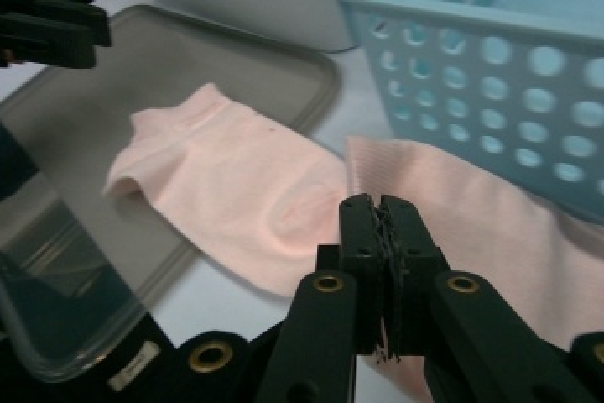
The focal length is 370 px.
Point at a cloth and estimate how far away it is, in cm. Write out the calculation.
Position in the image: (240, 182)
Endpoints: (196, 243), (270, 120)
Apparent span = √((270 − 196)² + (243 − 120)²) = 144 px
True span ≈ 8.0 cm
Distance = focal length × true span / apparent span = 370 × 8.0 / 144 = 20.6 cm
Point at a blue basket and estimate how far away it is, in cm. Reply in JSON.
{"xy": [557, 99], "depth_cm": 11.0}
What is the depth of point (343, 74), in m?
0.23
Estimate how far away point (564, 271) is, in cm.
11.9
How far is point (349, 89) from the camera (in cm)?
22.3
